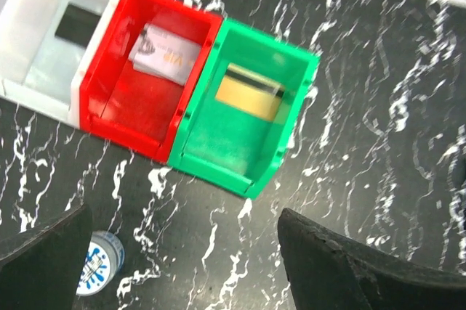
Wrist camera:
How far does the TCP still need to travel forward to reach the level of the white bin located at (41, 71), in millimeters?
The white bin located at (41, 71): 308mm.
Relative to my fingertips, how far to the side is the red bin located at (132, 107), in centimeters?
My estimate is 7.3cm left.
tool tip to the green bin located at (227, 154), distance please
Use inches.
Approximately 11.3in.
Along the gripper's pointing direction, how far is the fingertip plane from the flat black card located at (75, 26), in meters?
Approx. 0.362m.
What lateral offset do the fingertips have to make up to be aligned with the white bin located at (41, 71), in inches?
7.9in left to line up with the white bin located at (41, 71).
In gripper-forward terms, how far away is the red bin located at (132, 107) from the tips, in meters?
About 0.265m along the axis.
